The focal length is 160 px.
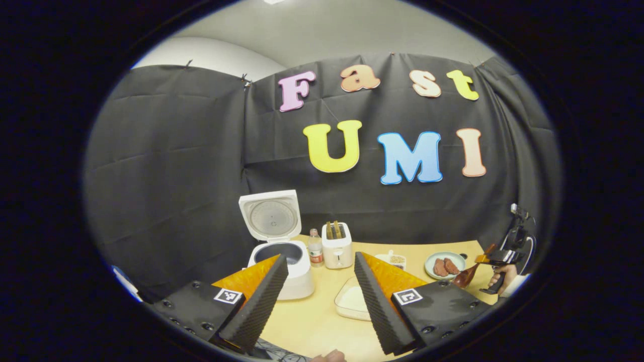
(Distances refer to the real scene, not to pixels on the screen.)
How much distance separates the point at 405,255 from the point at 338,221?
0.504m

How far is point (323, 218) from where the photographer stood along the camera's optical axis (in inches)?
42.40

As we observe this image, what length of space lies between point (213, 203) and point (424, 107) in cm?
150.9

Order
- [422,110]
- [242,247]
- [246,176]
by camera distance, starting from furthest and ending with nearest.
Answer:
1. [246,176]
2. [242,247]
3. [422,110]

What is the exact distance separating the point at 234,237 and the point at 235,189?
41.7cm

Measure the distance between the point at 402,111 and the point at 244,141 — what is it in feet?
4.001

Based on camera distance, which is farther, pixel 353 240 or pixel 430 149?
pixel 353 240

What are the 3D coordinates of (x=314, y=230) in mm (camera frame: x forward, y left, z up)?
(738, 42, -255)

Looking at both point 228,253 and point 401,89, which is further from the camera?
point 228,253

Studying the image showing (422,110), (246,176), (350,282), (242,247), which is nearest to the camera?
(350,282)

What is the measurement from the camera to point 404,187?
854 millimetres

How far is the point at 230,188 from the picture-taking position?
1054mm

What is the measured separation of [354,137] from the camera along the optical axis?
2.928ft

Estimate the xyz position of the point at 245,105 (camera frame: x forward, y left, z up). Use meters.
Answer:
(1.168, 0.705, 0.797)

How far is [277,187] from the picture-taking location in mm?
1138

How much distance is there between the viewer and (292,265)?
1.694 feet

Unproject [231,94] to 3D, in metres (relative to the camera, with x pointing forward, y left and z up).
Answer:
(1.011, 0.788, 0.872)

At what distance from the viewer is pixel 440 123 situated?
2.250 feet

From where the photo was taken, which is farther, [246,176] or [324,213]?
[246,176]

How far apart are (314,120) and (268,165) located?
49.9 centimetres

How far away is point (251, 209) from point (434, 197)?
998 mm

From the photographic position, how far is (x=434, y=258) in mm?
586

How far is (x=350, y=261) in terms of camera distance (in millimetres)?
698
